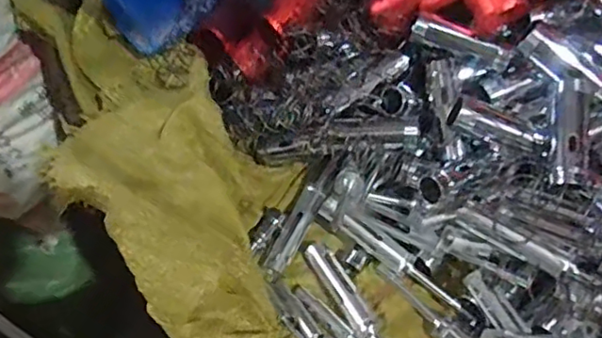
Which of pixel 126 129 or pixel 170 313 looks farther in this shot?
pixel 126 129

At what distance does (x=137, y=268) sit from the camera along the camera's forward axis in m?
0.369

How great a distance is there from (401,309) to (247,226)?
0.400 ft

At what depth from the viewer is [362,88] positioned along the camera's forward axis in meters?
0.446

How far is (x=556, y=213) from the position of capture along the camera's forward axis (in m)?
0.388

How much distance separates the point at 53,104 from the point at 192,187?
0.314 meters

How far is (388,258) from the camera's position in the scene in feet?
1.355

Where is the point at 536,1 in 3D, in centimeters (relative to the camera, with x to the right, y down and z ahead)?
(16.2, -11.4, 43.0)

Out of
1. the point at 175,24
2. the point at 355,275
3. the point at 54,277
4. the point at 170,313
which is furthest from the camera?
the point at 54,277

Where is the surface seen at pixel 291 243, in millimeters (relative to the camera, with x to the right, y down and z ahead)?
(-7, 55, 423)

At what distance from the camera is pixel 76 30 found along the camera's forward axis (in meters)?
0.498

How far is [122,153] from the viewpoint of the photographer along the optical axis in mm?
419

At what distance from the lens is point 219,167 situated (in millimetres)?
423

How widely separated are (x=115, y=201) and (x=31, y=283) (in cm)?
52.8

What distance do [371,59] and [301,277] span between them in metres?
0.167

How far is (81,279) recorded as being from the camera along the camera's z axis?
0.846 m

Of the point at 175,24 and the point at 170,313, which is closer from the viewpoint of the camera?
the point at 170,313

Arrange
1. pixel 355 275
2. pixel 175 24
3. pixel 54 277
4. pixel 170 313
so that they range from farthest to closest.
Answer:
pixel 54 277 > pixel 175 24 > pixel 355 275 > pixel 170 313

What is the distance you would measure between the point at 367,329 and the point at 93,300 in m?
0.607

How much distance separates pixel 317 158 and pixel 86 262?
522 mm

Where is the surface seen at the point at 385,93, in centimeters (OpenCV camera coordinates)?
(6.1, -5.4, 44.2)

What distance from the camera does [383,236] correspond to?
413 millimetres
